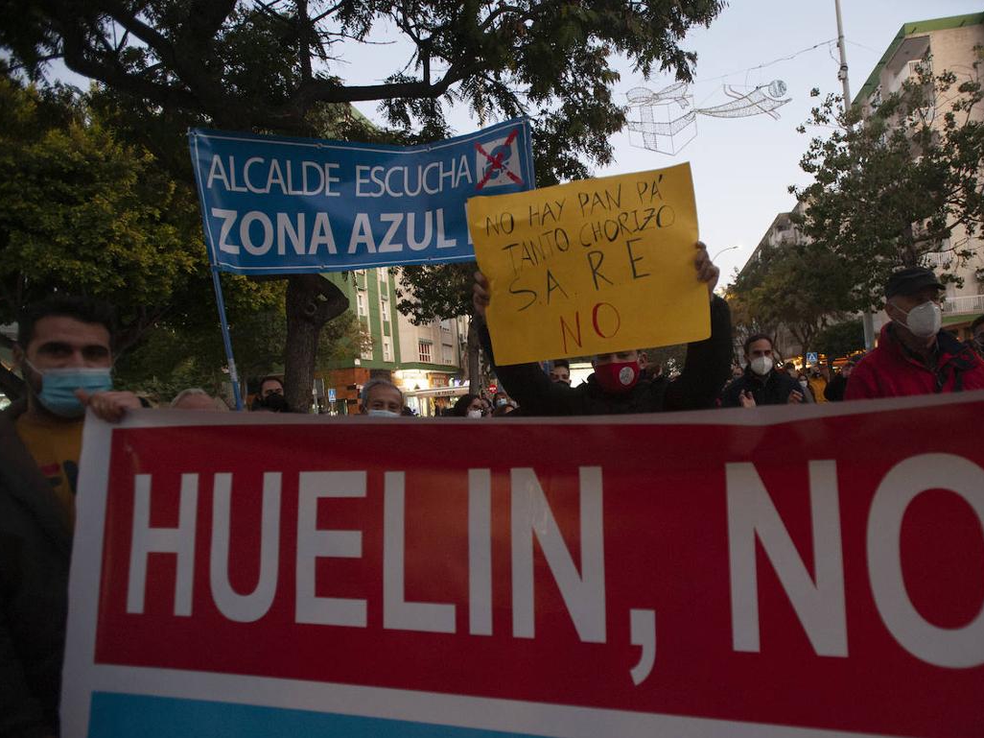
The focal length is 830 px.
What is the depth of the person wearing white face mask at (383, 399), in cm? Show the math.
Edges: (360, 399), (404, 399)
Real size ≈ 25.2 cm
Apparent size = 404 - 360 = 44 px
Distance = focal length × real size / apparent size = 830 × 25.2 / 44 = 475.4 cm
